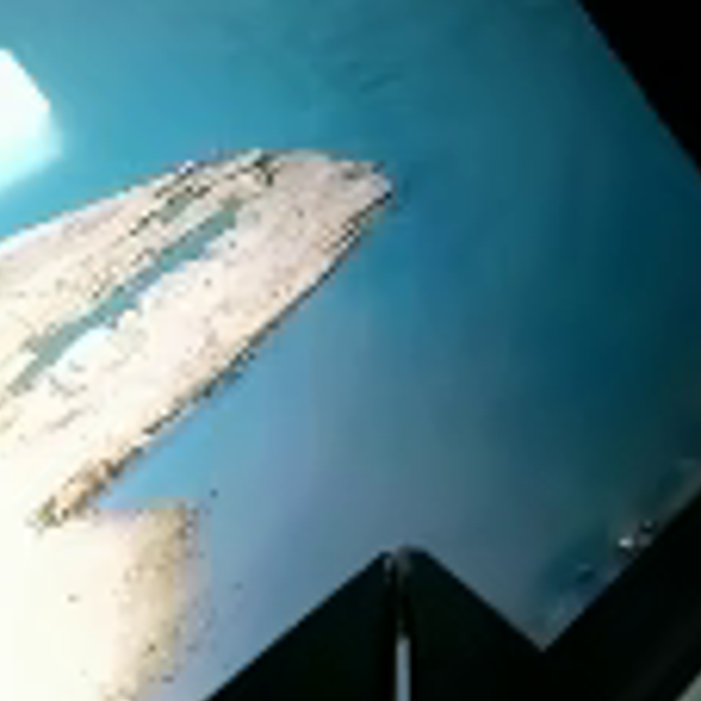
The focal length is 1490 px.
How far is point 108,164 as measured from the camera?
650 millimetres

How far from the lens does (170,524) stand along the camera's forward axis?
1.980ft

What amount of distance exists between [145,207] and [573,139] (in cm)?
23.3

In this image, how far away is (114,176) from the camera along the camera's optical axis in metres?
0.649

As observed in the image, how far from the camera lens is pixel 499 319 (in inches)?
27.69

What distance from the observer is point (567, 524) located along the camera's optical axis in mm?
680

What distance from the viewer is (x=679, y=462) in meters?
0.716

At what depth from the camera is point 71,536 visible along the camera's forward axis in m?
0.585

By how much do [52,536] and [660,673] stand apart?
27.7cm

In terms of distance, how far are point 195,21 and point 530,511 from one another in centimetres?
27.3

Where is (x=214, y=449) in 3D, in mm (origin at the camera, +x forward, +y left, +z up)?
(623, 57, -42)

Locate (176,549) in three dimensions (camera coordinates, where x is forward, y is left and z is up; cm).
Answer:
(60.1, 7.0, -8.0)

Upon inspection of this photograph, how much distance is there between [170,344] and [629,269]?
0.245 metres

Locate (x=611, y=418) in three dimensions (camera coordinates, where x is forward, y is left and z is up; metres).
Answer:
(0.709, -0.124, -0.033)

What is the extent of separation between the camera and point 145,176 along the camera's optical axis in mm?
655

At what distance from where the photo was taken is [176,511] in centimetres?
60.7

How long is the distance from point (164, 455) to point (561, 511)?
0.188m

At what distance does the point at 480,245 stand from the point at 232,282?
0.130 meters
